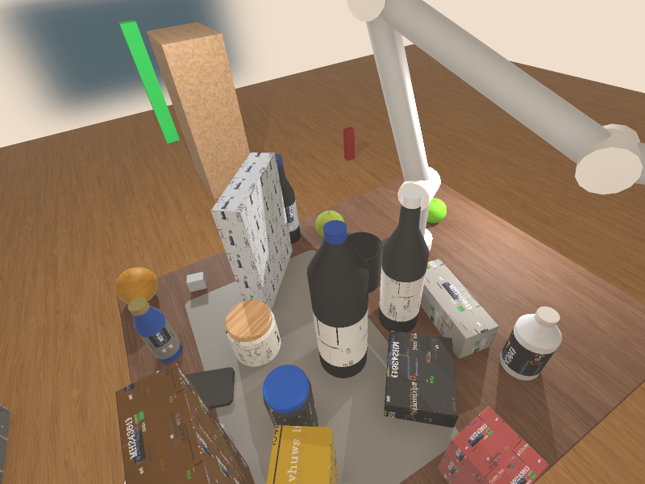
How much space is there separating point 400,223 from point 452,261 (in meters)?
0.336

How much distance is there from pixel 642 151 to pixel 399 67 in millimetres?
366

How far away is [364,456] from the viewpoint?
524mm

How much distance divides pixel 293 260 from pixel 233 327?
279mm

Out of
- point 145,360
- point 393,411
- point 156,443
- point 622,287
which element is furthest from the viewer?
point 622,287

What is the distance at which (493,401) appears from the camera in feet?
1.871

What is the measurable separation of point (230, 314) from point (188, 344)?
0.479 feet

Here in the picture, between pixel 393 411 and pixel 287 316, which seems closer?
pixel 393 411

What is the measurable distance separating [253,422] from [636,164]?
655 millimetres

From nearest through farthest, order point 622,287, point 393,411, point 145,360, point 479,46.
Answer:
1. point 479,46
2. point 393,411
3. point 145,360
4. point 622,287

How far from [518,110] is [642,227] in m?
2.365

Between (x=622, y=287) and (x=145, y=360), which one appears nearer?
(x=145, y=360)

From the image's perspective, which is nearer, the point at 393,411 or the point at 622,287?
the point at 393,411

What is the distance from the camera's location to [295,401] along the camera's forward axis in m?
0.458

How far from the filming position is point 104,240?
244.1 centimetres

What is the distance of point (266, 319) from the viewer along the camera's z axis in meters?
0.608

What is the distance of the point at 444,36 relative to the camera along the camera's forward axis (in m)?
0.511

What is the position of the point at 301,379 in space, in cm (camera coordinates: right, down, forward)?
(-2.8, 18.9, 47.9)

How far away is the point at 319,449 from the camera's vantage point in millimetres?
392

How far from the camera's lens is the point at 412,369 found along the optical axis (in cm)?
57.4

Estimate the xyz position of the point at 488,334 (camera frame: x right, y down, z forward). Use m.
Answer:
(0.289, 0.160, 0.605)

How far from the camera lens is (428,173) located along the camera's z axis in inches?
28.05

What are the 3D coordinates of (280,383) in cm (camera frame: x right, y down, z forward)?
(-5.8, 19.4, 47.7)
